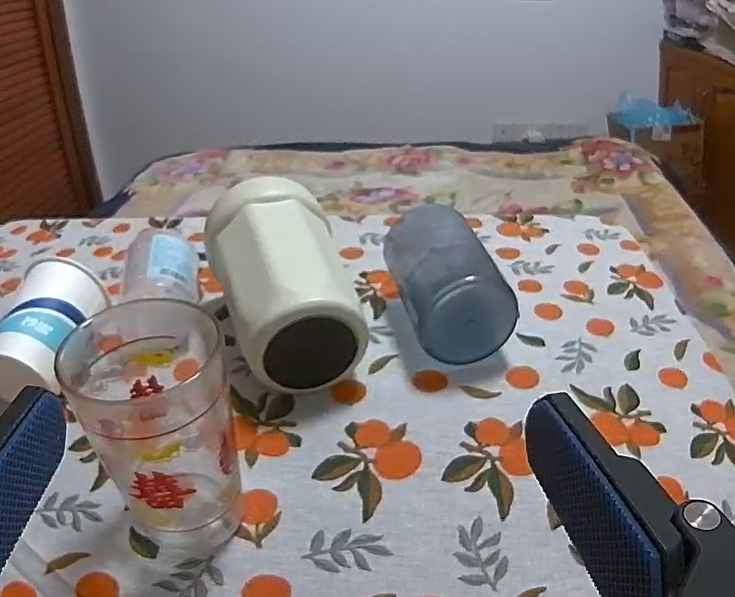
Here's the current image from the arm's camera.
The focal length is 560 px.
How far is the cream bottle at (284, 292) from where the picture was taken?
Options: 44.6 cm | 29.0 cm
29.0 cm

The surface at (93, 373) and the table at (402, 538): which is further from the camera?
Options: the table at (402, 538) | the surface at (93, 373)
the table at (402, 538)

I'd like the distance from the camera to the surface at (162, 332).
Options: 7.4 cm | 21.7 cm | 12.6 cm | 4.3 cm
21.7 cm

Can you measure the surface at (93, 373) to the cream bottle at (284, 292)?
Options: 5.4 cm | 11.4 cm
11.4 cm

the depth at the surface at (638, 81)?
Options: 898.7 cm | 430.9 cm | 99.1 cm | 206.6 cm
206.6 cm

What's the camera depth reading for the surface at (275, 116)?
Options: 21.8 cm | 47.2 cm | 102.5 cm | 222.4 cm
222.4 cm

